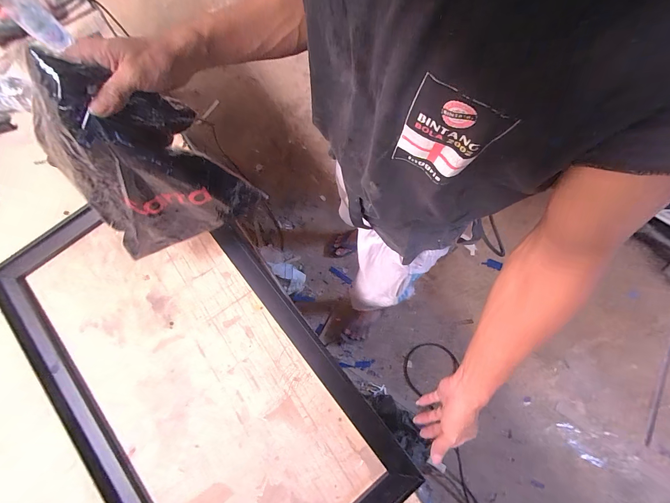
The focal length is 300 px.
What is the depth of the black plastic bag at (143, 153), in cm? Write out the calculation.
Edges: (31, 45), (196, 236)
Physical size ~ 35.6 cm
Size in pixels = sqrt((196 - 31)**2 + (236 - 45)**2) = 252 px
Distance from the camera = focal length * physical size / size in pixels = 300 * 35.6 / 252 = 42.4 cm
